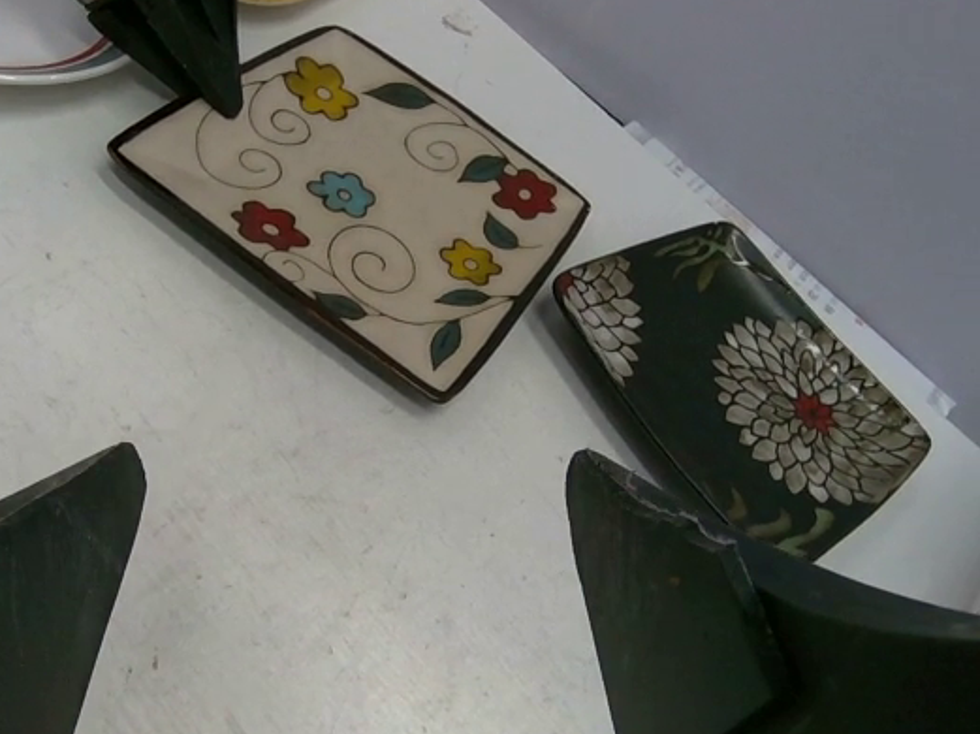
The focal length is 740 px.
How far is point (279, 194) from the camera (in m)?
0.391
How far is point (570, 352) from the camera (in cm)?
41.4
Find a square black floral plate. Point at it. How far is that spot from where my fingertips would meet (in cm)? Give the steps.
Where the fingertips would meet: pixel (351, 467), depth ≈ 14.9 cm
Square black floral plate: pixel (755, 401), depth ≈ 43.1 cm
Forward = object depth − fingertip depth = 43.1 − 14.9 = 28.2 cm
Right of the fingertips ≈ 22.6 cm
Down from the fingertips ≈ -0.7 cm
Distance = √(forward² + right² + down²) = √(28.2² + 22.6² + (-0.7)²) = 36.1 cm
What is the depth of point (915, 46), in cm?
46.7
